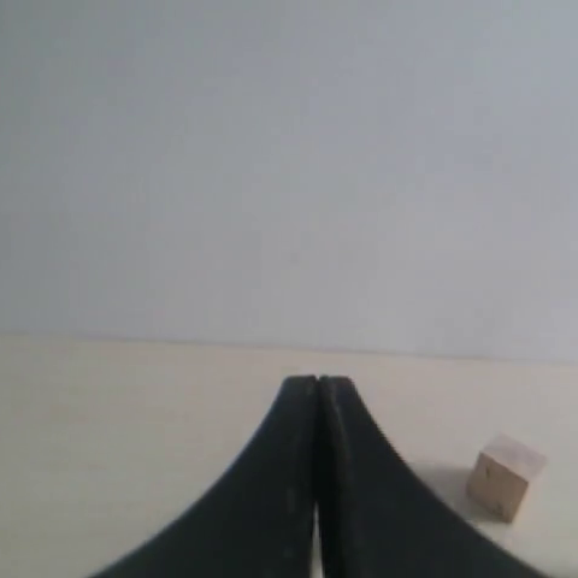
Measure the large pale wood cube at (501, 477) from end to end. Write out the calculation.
Real size ≈ 6.6 cm
Endpoints: (485, 506), (521, 444)
Size in pixels = √((521 - 485)² + (506 - 444)²) = 72 px
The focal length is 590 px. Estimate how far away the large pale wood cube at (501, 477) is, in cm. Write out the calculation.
Distance = focal length · real size / size in pixels = 590 · 6.6 / 72 = 54.1 cm
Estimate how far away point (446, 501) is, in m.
0.54
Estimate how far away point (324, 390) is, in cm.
10.8
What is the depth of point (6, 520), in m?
0.44
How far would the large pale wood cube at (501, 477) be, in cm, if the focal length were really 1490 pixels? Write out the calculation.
Distance = focal length · real size / size in pixels = 1490 · 6.6 / 72 = 136.6 cm
